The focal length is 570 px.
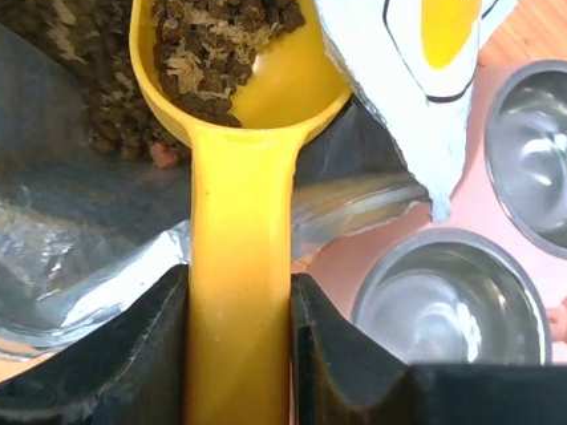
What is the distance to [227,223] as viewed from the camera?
0.12m

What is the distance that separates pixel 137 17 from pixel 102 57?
85 millimetres

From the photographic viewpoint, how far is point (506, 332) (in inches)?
14.03

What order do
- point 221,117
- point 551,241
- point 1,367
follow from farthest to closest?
point 551,241
point 1,367
point 221,117

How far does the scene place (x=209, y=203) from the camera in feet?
0.40

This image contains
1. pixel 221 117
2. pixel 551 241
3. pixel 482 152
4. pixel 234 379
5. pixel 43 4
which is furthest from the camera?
pixel 551 241

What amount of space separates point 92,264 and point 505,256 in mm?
255

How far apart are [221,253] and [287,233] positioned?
1.5 cm

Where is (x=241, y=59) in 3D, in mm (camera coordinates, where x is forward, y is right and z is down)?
(152, -11, -41)

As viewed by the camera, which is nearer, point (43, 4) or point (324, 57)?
point (324, 57)

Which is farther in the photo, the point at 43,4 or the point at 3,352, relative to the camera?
the point at 43,4

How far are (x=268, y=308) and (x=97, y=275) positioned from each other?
0.08m

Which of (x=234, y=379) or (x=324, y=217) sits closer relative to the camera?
(x=234, y=379)

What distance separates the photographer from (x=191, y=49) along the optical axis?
5.86 inches

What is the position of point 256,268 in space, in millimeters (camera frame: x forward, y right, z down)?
(118, -6, 12)

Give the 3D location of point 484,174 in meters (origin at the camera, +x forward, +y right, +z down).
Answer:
(0.350, 0.122, -0.023)

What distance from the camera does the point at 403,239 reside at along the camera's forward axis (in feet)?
1.07

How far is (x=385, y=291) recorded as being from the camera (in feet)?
1.17

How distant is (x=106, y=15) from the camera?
0.21 meters

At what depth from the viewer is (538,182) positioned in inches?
16.61

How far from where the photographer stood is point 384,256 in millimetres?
319

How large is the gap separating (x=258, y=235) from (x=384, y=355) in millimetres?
42

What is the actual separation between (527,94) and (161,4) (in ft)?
1.06
